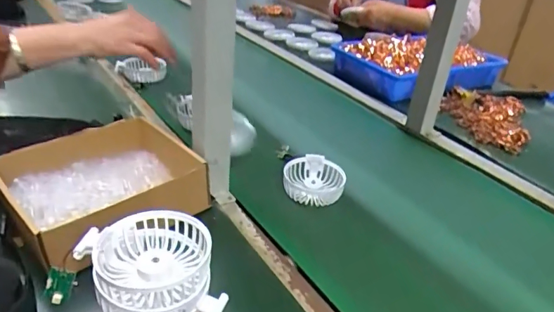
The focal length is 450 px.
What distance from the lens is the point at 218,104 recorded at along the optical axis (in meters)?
0.570

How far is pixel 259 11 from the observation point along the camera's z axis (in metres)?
1.405

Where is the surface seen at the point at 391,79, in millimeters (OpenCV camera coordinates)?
(233, -156, 904)

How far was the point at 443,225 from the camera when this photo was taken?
643 mm

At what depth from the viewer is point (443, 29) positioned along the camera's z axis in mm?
723

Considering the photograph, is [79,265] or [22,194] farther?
[22,194]

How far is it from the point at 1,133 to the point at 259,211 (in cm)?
37.4

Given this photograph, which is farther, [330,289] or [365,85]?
[365,85]

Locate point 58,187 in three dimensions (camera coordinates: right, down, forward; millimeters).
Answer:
(-277, 40, 564)

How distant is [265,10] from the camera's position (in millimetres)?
1404

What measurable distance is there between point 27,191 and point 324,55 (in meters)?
0.761

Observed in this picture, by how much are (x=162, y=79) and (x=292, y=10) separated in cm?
63.6

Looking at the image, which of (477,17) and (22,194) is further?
(477,17)

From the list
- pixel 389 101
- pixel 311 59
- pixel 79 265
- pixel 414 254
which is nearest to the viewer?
pixel 79 265

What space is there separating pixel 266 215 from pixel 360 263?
0.476 ft

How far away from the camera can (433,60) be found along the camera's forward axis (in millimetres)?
752

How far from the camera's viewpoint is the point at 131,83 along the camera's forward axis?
946 mm

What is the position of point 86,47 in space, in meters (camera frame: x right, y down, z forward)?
(-0.283, -0.161, 0.662)

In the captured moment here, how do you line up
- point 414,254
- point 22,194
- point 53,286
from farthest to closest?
point 414,254
point 22,194
point 53,286

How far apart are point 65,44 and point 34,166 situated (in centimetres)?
20.8

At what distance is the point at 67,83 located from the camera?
843 millimetres

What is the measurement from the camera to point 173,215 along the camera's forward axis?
15.28 inches

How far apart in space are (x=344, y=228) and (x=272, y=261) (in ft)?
0.433
